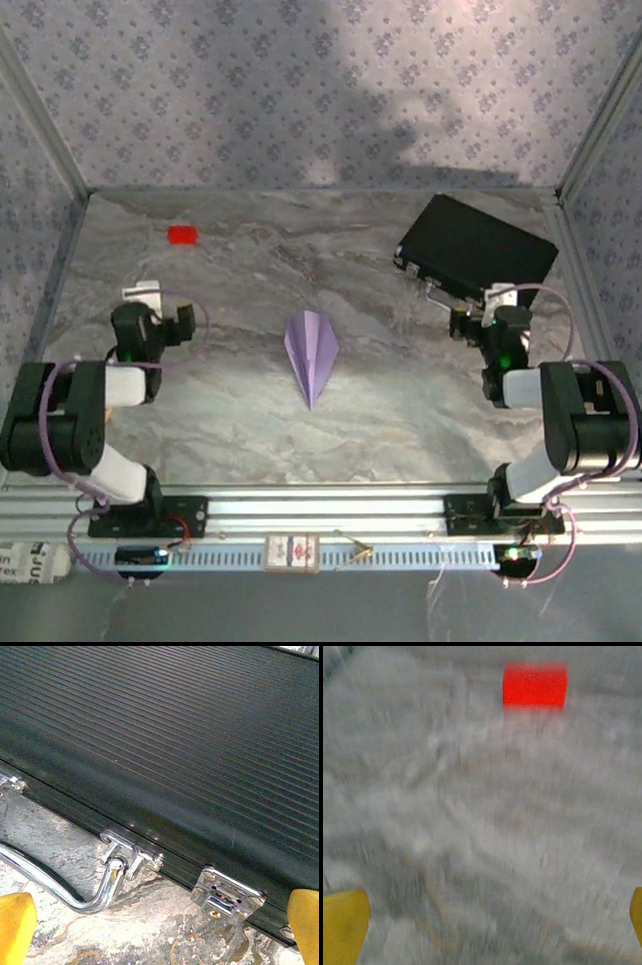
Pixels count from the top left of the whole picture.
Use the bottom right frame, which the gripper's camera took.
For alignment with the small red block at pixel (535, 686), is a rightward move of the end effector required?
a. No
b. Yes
b
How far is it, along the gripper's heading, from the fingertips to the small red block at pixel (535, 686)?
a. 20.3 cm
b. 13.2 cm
a
